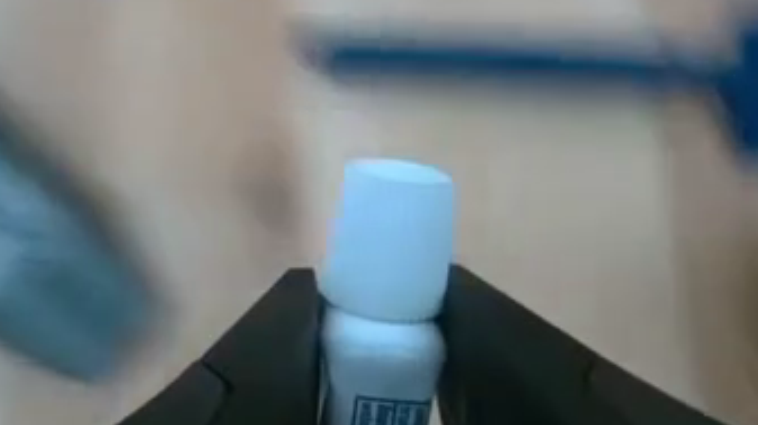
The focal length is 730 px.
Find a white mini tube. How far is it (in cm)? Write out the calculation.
Position in the image: (385, 275)
Endpoints: (324, 357), (441, 366)
Apparent size = √((441 - 324)² + (366 - 357)²) = 117 px
Physical size ≈ 1.4 cm
Distance = focal length × physical size / apparent size = 730 × 1.4 / 117 = 8.7 cm
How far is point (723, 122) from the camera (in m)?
0.18
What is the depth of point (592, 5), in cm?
18.6
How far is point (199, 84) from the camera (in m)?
0.19
